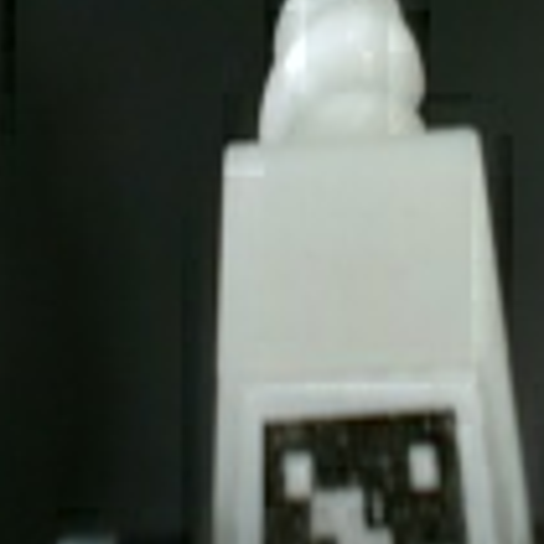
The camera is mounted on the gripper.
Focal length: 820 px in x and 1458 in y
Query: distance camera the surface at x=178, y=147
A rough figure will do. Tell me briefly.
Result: Estimated at 194 millimeters.
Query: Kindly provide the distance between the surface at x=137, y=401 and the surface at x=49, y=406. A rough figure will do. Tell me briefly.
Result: Looks like 19 millimeters.
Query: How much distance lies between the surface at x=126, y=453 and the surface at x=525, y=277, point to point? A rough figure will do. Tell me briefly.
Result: That's roughly 92 millimeters.
